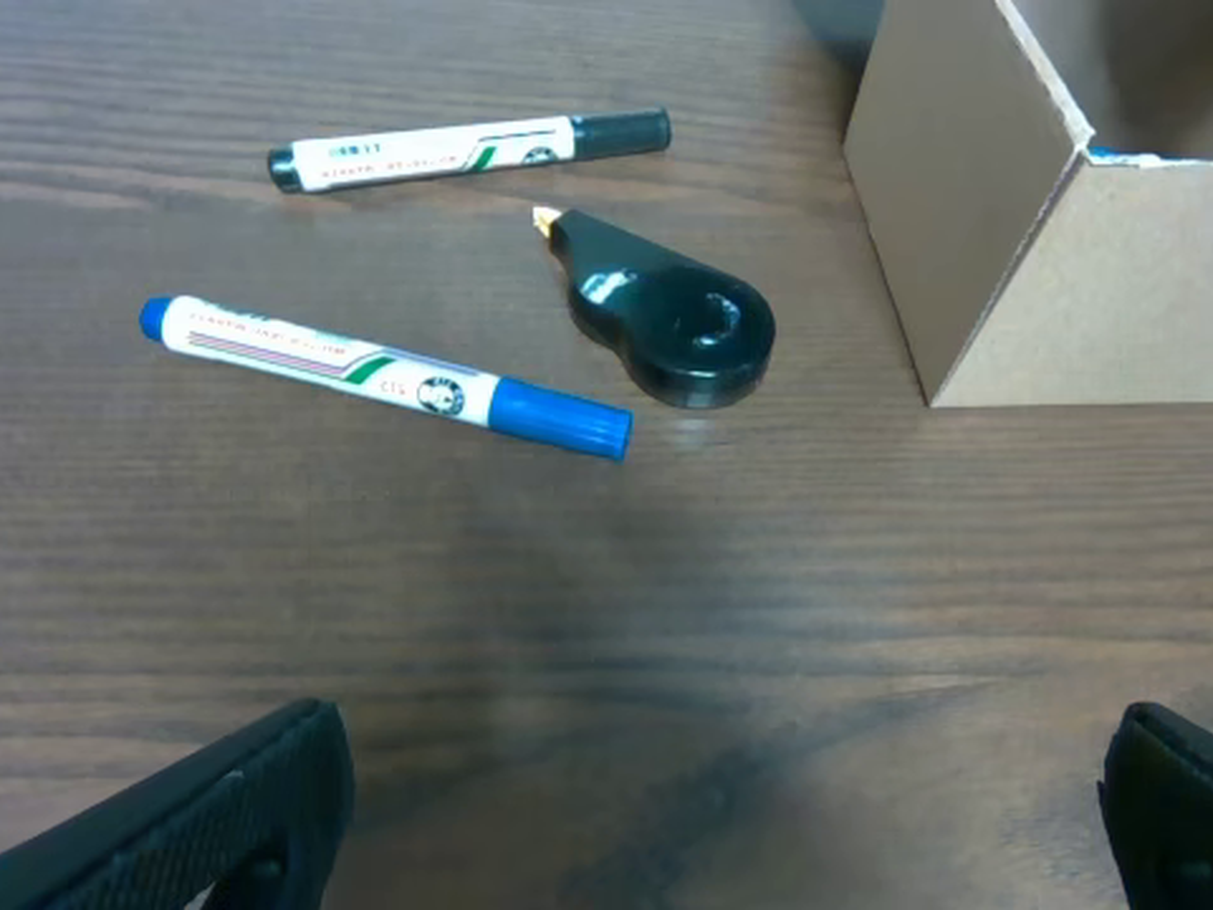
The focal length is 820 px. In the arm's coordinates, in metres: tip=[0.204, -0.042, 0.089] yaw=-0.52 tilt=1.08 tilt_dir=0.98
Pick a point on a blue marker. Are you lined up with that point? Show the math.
Blue marker: pixel (390, 377)
Spot straight below the gripper: (642, 882)
Error right in the picture ≈ -0.079 m
Error up in the picture ≈ 0.120 m
Picture right, in the arm's axes = (cos(yaw), sin(yaw)) = (cos(-0.52), sin(-0.52)) = (0.868, -0.497)
Picture up, in the arm's axes = (-sin(yaw), cos(yaw)) = (0.497, 0.868)
Move = error right · picture right + error up · picture up = -0.079 · (0.868, -0.497) + 0.120 · (0.497, 0.868) = (-0.009, 0.143) m
New position = tip + move = (0.204, -0.042) + (-0.009, 0.143) = (0.195, 0.101) m
Length of the move = √((-0.009)² + 0.143²) = 0.143 m
Lined up (within 0.02 m)? 0.143 ≥ 0.02, so no
